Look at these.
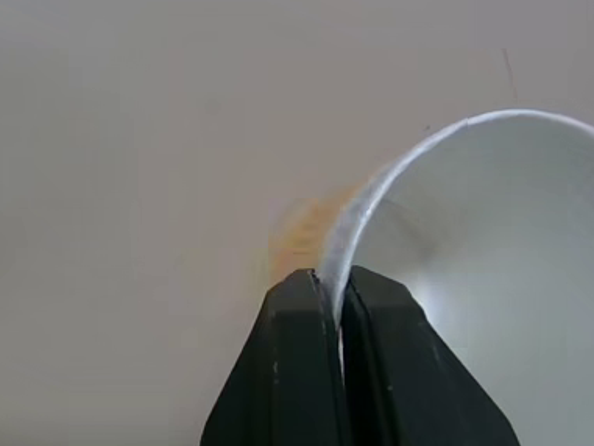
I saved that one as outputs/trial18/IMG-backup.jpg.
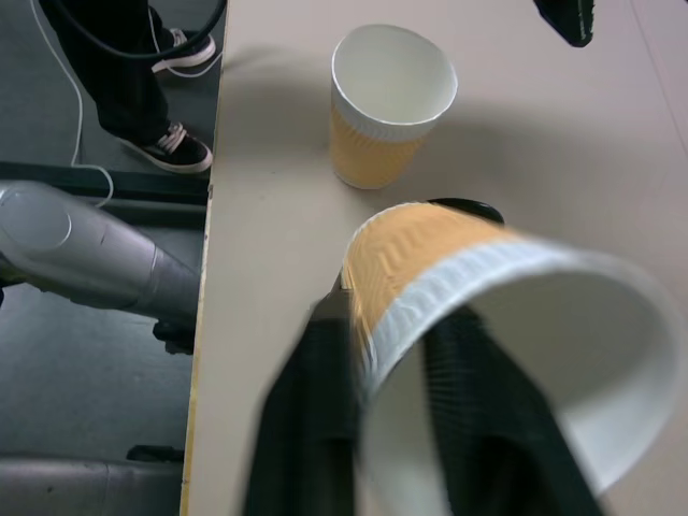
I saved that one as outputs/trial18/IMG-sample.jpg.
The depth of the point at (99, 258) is 428 mm.
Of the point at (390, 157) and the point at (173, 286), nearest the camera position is the point at (390, 157).
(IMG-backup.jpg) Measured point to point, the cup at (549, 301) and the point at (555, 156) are 33 mm apart.
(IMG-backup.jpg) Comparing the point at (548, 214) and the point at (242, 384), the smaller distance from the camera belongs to the point at (242, 384).
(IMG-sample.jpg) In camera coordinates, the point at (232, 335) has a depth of 265 mm.
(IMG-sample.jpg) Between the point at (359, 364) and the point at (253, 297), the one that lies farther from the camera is the point at (253, 297).
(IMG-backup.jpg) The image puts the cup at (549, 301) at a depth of 123 mm.
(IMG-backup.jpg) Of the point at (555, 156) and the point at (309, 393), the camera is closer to the point at (309, 393).
